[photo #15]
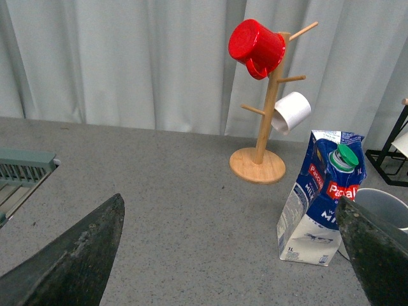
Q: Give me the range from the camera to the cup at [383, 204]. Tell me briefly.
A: 40 cm from the camera.
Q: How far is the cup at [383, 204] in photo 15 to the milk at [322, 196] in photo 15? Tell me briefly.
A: Roughly 17 cm in a straight line.
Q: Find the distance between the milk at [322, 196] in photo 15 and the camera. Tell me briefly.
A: Maybe 31 cm.
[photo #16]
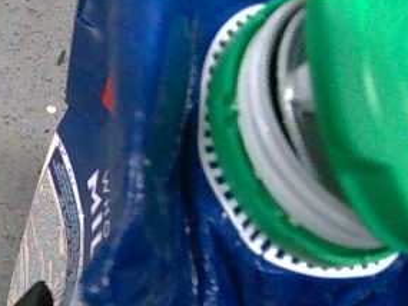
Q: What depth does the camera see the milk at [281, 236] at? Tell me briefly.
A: It's 6 cm away.
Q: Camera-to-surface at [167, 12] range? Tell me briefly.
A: Close to 7 cm.
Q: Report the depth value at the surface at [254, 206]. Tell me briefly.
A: That's 6 cm.
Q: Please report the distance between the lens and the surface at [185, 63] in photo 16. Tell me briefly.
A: Depth: 7 cm.
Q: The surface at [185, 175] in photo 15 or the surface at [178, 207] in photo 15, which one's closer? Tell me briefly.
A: The surface at [178, 207] in photo 15 is nearer the lens.
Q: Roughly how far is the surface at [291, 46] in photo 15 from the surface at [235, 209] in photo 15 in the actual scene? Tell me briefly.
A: About 38 cm.
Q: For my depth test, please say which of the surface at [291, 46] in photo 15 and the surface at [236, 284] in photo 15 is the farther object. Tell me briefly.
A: The surface at [291, 46] in photo 15 is more distant.
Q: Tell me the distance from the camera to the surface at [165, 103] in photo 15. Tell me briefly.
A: 69 cm.
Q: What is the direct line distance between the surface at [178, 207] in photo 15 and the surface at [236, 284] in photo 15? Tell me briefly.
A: Roughly 17 cm in a straight line.
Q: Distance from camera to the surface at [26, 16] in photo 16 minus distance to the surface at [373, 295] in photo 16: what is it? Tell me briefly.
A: 24 cm behind.
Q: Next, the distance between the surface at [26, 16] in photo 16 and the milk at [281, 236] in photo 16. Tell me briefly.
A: My estimate is 28 cm.
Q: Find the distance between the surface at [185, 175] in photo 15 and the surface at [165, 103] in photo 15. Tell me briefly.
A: 24 cm or so.
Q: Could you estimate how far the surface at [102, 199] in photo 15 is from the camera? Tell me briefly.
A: 48 cm from the camera.
